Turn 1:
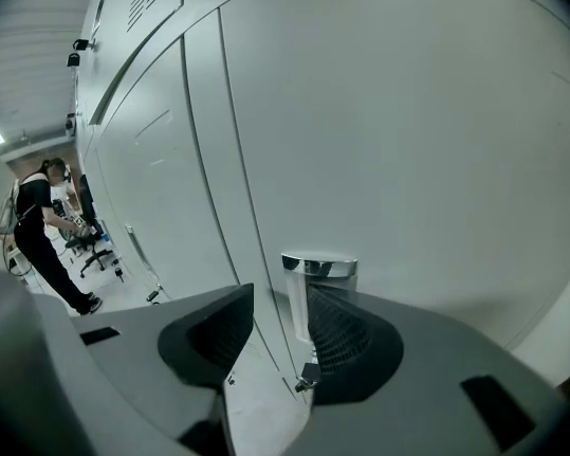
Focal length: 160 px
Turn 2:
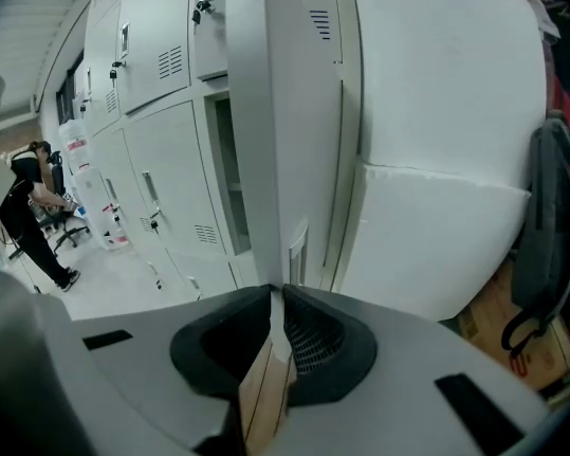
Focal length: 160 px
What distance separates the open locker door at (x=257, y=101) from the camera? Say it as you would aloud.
Seven centimetres

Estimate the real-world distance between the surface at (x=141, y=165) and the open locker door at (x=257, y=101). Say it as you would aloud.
Fifty-one centimetres

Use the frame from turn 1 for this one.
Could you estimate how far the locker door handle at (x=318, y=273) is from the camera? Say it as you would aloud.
Ten centimetres

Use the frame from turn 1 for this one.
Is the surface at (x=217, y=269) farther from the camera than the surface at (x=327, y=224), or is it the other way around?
The surface at (x=217, y=269)

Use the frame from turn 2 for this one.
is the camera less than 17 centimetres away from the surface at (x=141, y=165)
No

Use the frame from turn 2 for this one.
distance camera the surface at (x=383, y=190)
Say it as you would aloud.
Twenty-two centimetres

